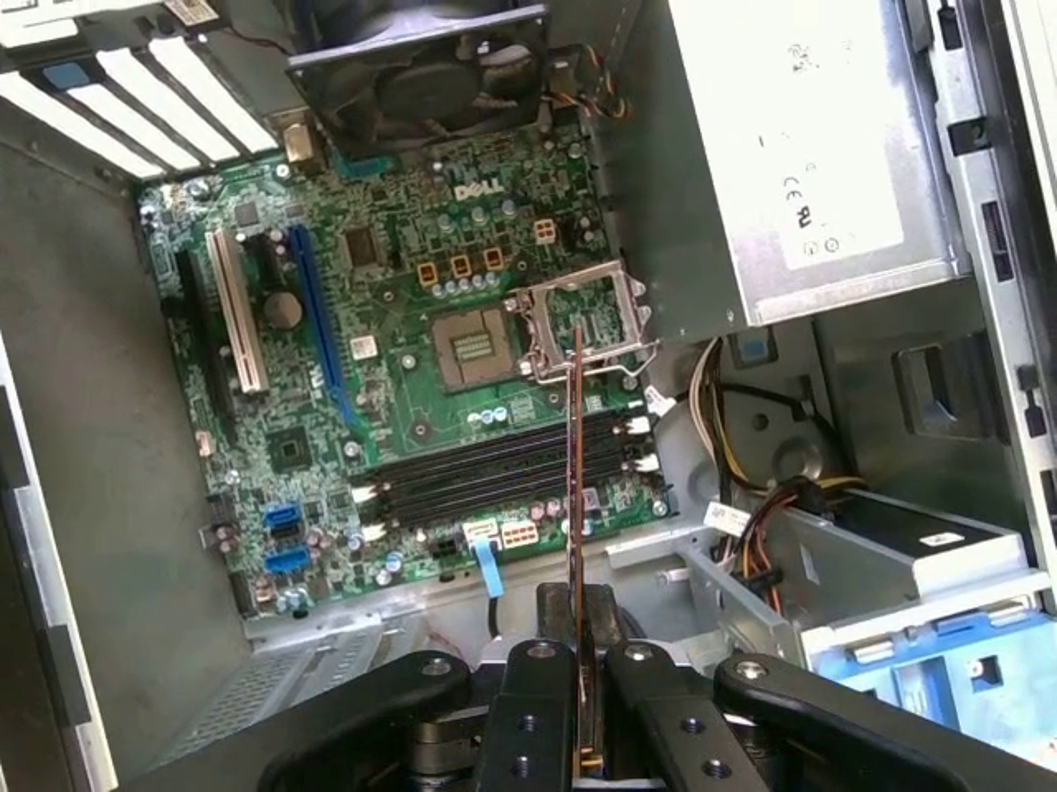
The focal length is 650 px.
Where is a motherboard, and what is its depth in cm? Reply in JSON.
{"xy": [372, 314], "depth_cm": 35.4}
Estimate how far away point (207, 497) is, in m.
0.34
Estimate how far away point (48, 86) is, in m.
0.23
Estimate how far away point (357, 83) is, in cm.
23.6
